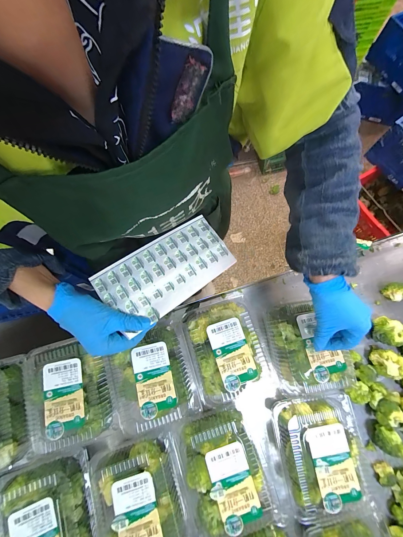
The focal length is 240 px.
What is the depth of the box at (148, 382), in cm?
43.2
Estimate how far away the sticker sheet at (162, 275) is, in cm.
37.8
